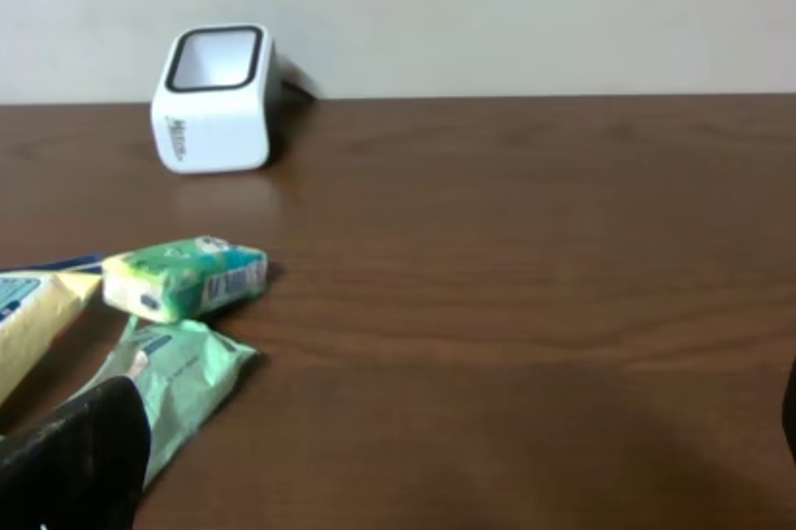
How far is the teal pouch at <170, 376> from the end effector fingertips? [m] Just the number.
0.229

